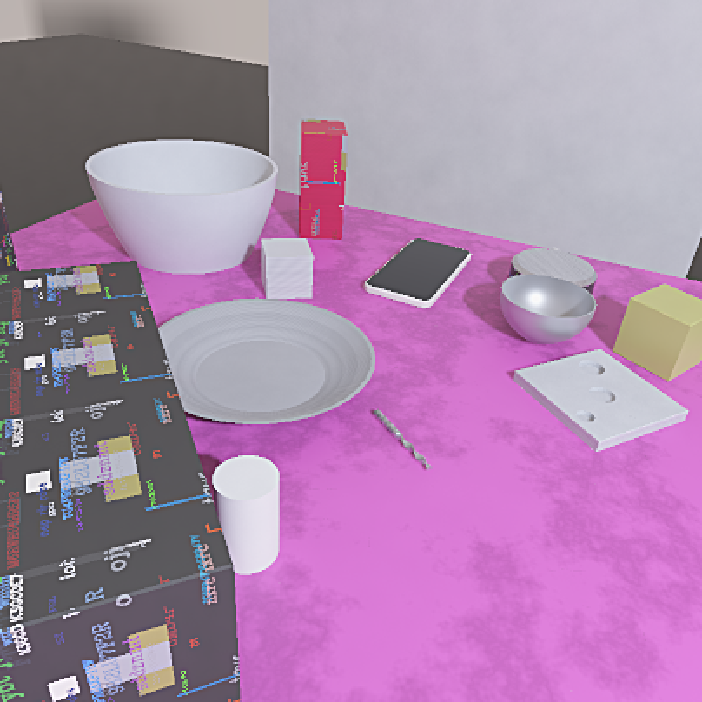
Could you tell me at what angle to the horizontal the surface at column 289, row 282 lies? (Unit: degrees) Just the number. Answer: 90
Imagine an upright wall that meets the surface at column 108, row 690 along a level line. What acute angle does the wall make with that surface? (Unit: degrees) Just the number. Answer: 0
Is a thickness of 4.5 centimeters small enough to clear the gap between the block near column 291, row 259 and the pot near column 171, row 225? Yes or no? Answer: No
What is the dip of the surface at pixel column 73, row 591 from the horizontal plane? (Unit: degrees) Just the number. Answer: 0
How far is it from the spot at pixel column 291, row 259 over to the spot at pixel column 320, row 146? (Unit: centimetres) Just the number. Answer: 16.1
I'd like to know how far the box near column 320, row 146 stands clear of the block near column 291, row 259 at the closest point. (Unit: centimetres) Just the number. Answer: 10.0
